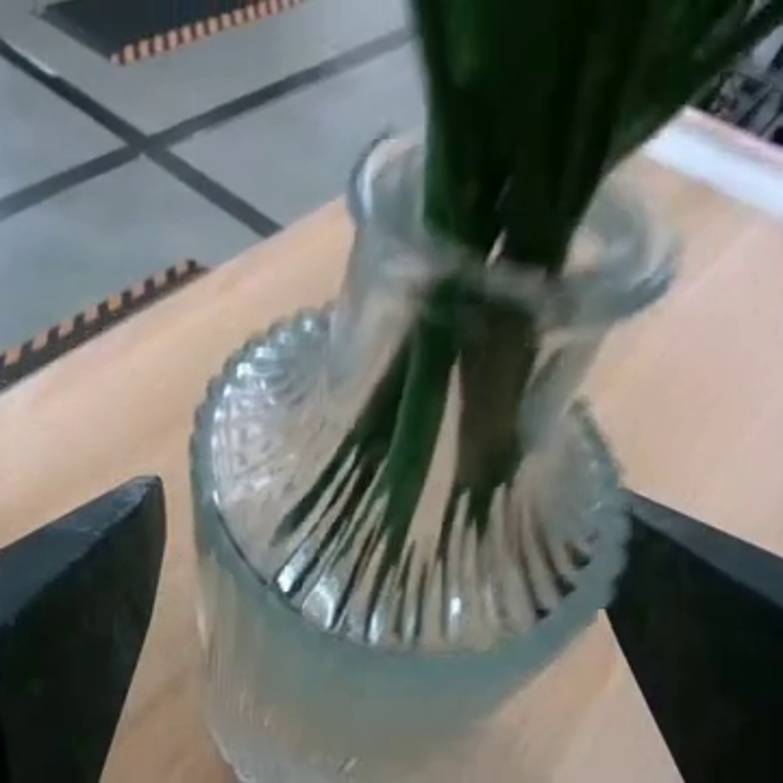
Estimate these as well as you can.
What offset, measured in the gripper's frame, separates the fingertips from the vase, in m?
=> left 0.004; down 0.008; back 0.021
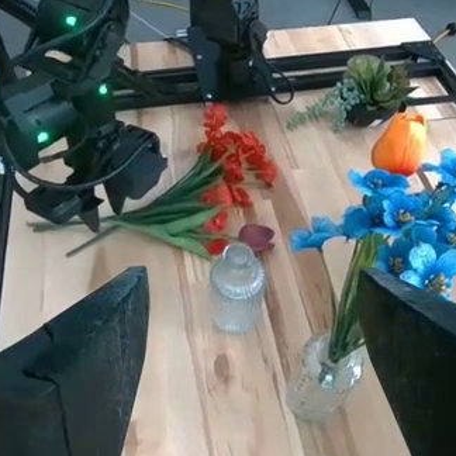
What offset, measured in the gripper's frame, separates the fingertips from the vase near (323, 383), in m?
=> right 0.079; down 0.227; forward 0.218
